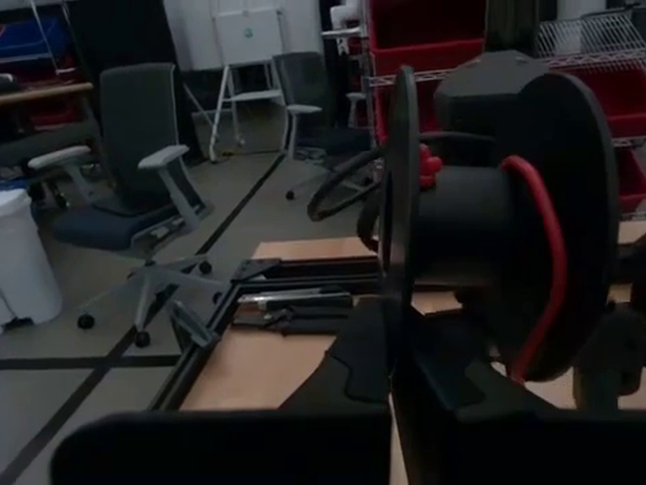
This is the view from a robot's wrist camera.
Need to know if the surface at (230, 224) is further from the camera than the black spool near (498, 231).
Yes
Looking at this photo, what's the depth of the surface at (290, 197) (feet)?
About 11.1 feet from the camera.
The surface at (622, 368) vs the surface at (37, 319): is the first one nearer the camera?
Yes
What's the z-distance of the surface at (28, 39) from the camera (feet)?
Close to 13.4 feet.
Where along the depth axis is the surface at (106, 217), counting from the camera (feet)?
It's about 6.3 feet away.
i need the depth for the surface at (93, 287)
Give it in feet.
8.1 feet from the camera.
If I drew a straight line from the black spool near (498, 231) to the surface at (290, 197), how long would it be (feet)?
Around 10.8 feet, point to point.
